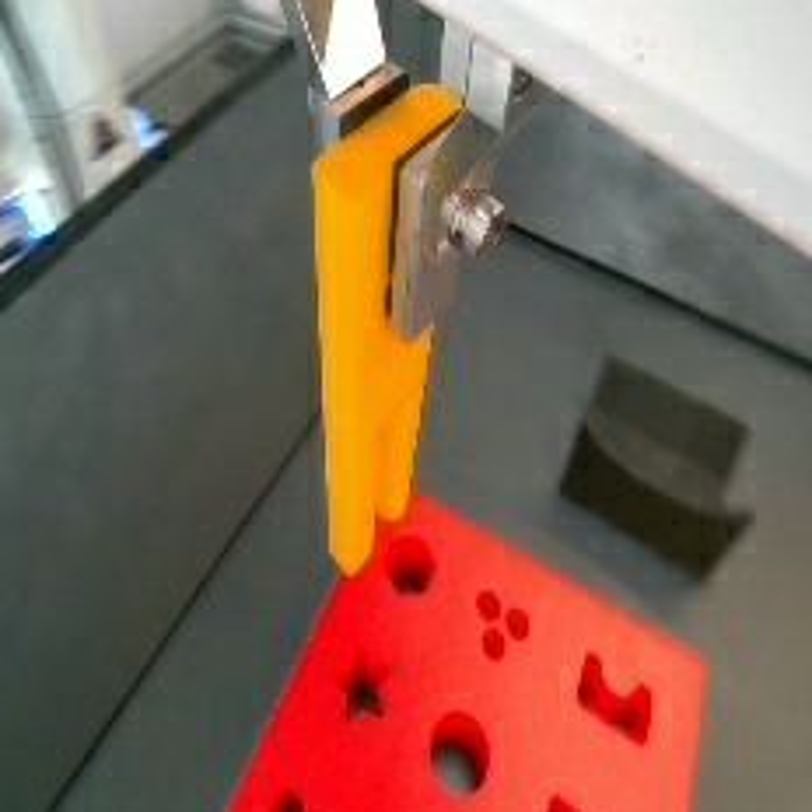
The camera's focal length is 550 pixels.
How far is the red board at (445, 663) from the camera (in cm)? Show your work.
Physical size ≈ 25.4 cm
Edges: (302, 663), (701, 663)
Apparent size = 701 - 302 = 399 px
Distance = focal length × physical size / apparent size = 550 × 25.4 / 399 = 35.0 cm
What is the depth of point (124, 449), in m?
0.405
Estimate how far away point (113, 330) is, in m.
0.407
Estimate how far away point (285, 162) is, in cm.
50.9
